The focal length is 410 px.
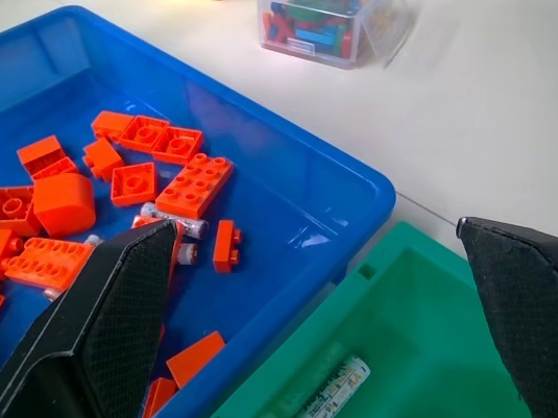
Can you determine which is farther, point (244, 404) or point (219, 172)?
point (219, 172)

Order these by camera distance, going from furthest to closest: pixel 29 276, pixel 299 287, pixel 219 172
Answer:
pixel 219 172 → pixel 29 276 → pixel 299 287

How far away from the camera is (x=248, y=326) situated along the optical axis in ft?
0.588

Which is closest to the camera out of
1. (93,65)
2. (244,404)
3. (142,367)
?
(142,367)

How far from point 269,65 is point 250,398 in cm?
34.5

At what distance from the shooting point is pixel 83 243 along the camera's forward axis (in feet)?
0.902

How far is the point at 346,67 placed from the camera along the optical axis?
41.0 cm

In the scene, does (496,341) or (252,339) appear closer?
(496,341)

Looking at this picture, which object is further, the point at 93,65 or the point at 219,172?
the point at 93,65

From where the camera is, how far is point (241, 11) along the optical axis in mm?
493

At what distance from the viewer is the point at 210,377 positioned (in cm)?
16.4

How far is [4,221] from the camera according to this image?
26.0 cm

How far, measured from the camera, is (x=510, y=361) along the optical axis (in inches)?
3.26

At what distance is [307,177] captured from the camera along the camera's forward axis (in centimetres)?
26.1

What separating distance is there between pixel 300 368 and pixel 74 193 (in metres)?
0.196

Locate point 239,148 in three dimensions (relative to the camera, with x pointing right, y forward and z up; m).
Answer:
(-0.028, 0.294, 0.043)

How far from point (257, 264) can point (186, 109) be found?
0.453 feet

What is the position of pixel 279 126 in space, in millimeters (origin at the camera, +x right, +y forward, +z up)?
(0, 256, 51)

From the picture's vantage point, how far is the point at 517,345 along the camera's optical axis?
8.0 centimetres

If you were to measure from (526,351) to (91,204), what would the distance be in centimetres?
26.9

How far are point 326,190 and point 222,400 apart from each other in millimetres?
137

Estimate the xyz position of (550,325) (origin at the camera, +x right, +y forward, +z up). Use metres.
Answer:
(0.046, 0.071, -0.020)

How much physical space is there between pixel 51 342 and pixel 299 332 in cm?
12.2
